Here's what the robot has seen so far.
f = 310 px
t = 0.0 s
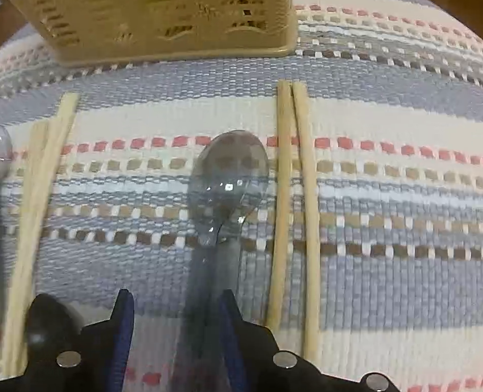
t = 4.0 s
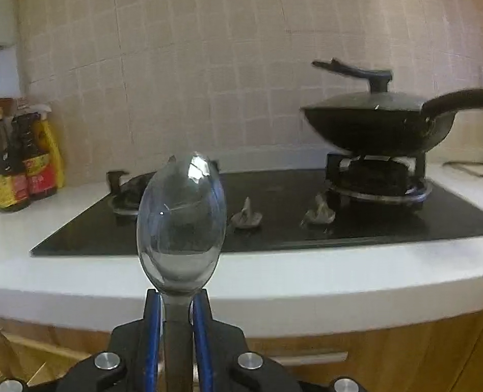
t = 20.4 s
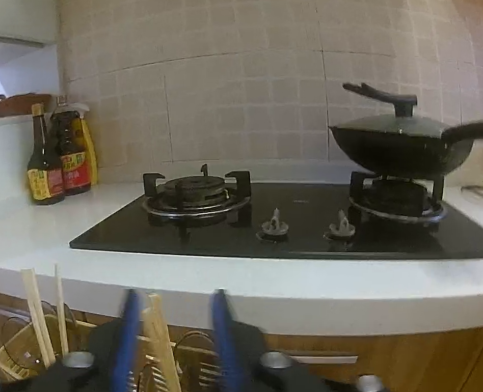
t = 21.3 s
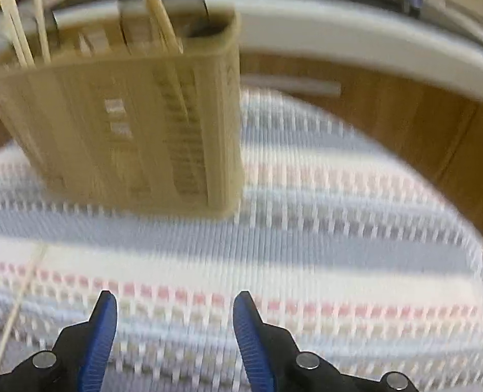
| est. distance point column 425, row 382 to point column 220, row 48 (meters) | 0.250 |
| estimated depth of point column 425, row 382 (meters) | 0.169 |
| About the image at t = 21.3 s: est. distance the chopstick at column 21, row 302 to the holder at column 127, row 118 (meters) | 0.171 |
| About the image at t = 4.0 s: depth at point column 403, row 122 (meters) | 0.420 |
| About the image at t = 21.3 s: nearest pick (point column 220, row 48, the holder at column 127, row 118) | point column 220, row 48 |
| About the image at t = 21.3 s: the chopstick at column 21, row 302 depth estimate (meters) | 0.195 |
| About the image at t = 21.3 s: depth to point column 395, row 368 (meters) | 0.178 |
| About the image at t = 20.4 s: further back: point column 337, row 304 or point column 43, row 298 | point column 43, row 298 |
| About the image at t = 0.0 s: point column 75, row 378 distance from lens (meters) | 0.062 |
